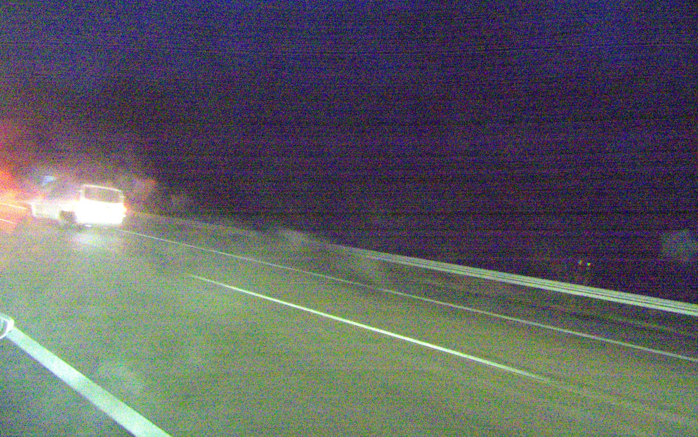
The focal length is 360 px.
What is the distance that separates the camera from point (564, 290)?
11008mm

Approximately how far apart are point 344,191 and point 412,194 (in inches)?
197

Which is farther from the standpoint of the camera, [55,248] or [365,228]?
[365,228]

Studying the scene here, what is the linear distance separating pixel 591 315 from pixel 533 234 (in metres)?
7.78

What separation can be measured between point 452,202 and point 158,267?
13.1 m

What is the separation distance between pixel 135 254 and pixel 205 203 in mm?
19388

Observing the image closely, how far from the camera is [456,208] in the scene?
56.3 feet

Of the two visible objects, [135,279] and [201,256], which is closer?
[135,279]

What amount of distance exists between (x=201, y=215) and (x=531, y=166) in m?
23.7

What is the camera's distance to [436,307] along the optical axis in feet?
28.4

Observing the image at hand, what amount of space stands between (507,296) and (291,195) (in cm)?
1663

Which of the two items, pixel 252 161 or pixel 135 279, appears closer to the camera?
pixel 135 279

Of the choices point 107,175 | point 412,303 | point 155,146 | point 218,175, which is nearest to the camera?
point 412,303

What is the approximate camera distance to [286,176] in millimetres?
24319

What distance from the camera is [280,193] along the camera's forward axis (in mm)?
30218

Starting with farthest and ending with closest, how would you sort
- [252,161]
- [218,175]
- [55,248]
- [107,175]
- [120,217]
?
[107,175]
[218,175]
[252,161]
[120,217]
[55,248]

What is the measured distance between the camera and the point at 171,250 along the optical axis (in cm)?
1193

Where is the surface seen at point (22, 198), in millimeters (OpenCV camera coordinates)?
(-29154, -2547, 31873)

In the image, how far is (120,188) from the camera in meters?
14.1

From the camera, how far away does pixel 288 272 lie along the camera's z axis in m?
10.8

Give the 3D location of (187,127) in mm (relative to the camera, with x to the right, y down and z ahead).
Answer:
(-12821, -7600, 28181)

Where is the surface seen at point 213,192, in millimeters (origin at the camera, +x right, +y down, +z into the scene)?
(-11528, -2919, 30292)

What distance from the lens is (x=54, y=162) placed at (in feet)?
109
